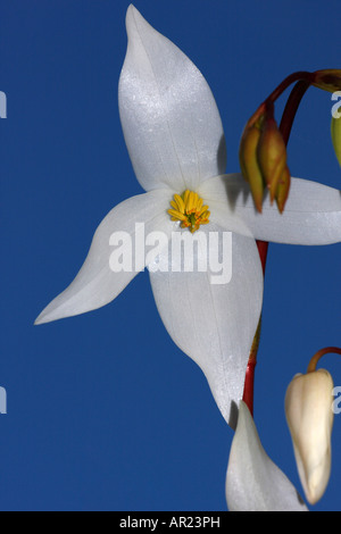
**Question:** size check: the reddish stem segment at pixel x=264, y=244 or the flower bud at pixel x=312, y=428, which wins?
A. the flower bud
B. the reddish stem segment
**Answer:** B. the reddish stem segment

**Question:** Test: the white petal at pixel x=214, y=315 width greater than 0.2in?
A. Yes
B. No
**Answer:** A. Yes

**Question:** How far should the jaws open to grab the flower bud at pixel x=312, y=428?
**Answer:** 0.2in

